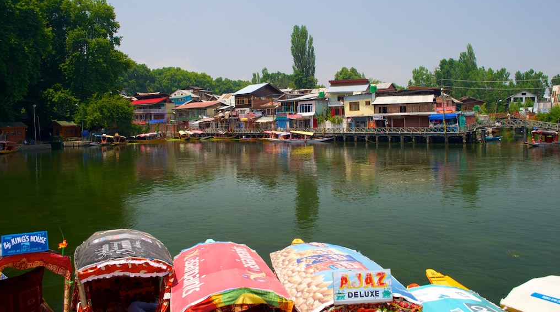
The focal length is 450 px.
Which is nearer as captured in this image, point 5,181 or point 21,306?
point 21,306

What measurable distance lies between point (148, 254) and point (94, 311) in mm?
1863

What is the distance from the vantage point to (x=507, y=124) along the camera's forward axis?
4852 centimetres

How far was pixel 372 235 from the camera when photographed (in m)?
15.6

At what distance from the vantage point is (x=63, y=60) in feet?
186

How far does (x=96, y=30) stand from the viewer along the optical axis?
5718 cm

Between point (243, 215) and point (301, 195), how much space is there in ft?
15.9

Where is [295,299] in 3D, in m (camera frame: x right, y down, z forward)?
(0.29, 2.65, 8.27)

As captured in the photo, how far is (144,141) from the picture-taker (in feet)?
217

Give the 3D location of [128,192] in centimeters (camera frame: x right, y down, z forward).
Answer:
(-840, 200, 2469)

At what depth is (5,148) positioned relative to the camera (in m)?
46.3

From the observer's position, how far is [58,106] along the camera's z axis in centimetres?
5386

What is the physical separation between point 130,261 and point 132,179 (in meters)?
21.8

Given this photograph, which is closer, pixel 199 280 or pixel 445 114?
pixel 199 280

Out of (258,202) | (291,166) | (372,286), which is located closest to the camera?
(372,286)

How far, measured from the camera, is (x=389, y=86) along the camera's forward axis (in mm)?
66568

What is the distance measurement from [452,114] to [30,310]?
49006mm

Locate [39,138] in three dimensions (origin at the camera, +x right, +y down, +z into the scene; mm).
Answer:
(-30734, -2223, 57177)

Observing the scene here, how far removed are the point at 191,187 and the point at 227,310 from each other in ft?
62.6

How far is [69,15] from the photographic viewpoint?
56.8m

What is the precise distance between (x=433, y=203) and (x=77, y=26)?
5192 centimetres

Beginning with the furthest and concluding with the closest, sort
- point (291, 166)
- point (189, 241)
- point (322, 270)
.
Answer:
point (291, 166), point (189, 241), point (322, 270)

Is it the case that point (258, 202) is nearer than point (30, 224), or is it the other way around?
point (30, 224)
